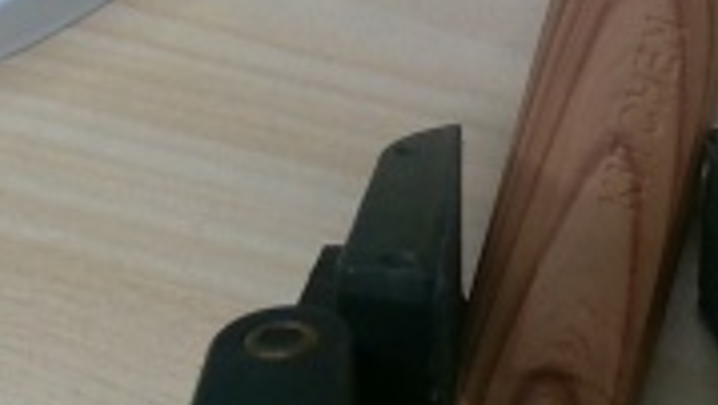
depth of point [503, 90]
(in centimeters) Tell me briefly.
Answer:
The camera depth at point [503, 90] is 11.8 cm.
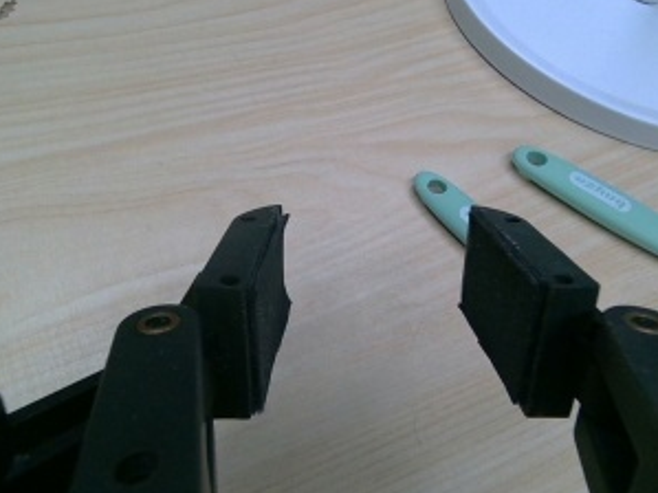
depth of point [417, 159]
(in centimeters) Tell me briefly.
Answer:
The camera depth at point [417, 159] is 18.7 cm.
